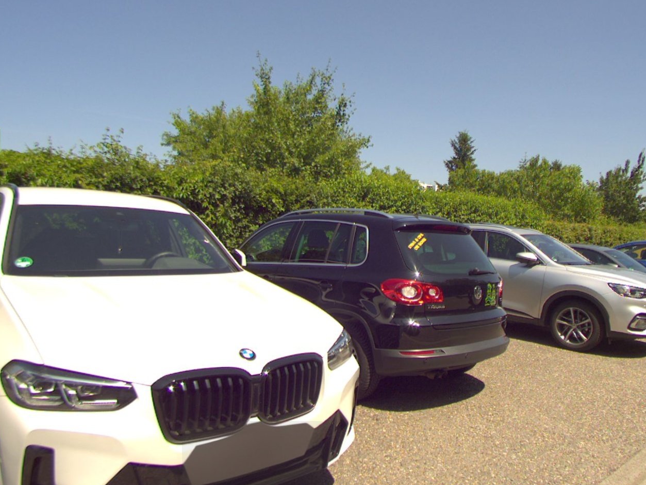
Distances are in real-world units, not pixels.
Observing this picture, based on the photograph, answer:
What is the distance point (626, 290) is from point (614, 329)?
0.52 meters

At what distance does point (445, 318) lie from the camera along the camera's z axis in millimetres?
4105

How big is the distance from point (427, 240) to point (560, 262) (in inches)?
147

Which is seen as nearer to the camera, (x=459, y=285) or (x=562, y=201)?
(x=459, y=285)

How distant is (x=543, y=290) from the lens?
7220mm

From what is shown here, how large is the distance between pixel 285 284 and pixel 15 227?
1734 mm

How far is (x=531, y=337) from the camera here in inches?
297

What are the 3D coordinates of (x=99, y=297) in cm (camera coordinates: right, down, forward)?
(-109, 26, 253)

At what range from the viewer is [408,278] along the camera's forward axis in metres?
4.15

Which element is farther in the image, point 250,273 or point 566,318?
point 566,318

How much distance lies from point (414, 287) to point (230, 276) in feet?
5.30

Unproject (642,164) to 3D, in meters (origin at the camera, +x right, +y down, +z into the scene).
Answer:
(18.94, -4.40, 29.99)

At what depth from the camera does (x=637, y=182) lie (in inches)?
1191

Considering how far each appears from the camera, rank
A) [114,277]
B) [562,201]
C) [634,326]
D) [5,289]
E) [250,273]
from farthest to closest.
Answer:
[562,201] → [634,326] → [250,273] → [114,277] → [5,289]

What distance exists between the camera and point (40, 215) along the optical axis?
3937 millimetres

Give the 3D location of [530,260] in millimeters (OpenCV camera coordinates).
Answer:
(3028, 251, 7384)

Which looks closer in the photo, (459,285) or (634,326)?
(459,285)

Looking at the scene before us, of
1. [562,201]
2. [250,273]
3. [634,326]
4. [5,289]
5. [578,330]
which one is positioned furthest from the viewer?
[562,201]

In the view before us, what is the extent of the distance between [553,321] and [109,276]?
6233 millimetres

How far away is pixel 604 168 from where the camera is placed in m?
31.5

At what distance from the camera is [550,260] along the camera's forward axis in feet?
23.9

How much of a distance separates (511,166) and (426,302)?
1973cm

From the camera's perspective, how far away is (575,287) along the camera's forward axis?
6927mm
